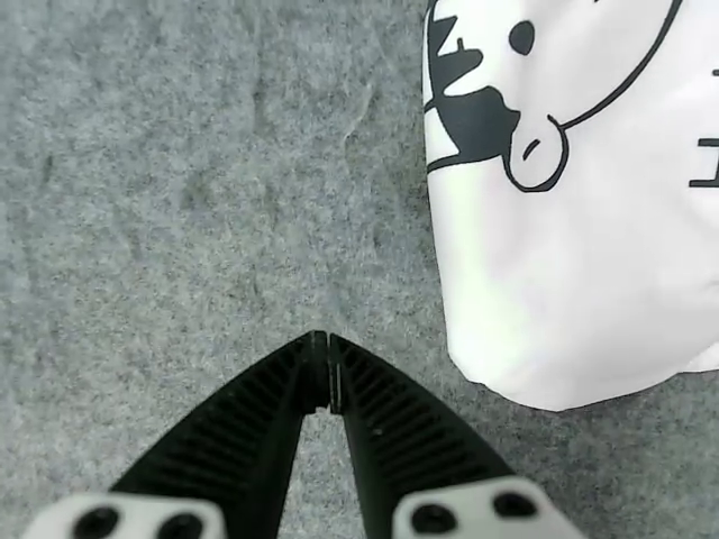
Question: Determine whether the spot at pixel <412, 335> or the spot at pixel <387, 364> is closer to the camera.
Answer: The spot at pixel <387, 364> is the nearer one.

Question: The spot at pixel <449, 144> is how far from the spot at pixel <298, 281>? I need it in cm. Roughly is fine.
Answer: Close to 7 centimeters.

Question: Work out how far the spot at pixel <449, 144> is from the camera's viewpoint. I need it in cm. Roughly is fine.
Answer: 17 centimeters from the camera.

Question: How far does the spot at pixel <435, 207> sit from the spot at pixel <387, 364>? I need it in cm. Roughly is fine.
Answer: It's about 7 centimeters.

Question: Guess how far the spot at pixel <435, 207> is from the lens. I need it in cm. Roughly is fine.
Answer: The spot at pixel <435, 207> sits about 17 centimeters away.

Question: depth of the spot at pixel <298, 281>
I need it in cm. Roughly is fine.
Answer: 19 centimeters from the camera.

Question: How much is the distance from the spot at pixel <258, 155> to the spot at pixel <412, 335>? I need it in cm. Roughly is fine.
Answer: It comes to 9 centimeters.

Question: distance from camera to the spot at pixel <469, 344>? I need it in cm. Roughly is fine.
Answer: Depth: 18 centimeters.

